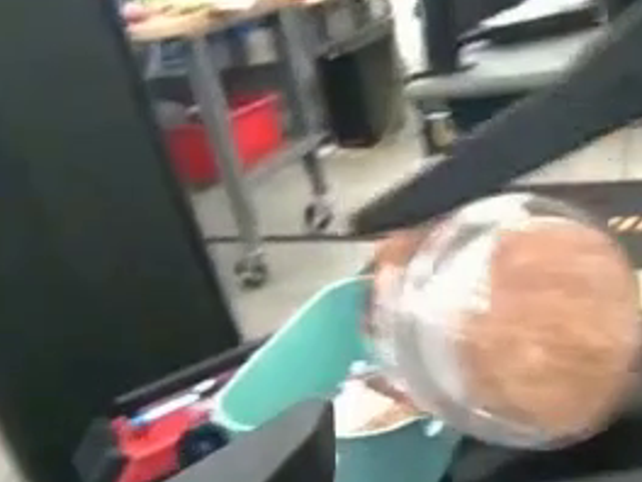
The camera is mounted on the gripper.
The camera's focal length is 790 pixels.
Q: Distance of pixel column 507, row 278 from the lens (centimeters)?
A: 10.6 centimeters
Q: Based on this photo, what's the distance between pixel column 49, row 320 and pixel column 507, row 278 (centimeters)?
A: 167.9 centimeters
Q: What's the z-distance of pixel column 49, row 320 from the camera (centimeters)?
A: 168.2 centimeters
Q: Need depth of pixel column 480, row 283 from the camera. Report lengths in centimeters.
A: 10.6 centimeters
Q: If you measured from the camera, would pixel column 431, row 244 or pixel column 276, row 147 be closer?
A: pixel column 431, row 244
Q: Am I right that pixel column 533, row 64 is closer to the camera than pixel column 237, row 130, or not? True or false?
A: true
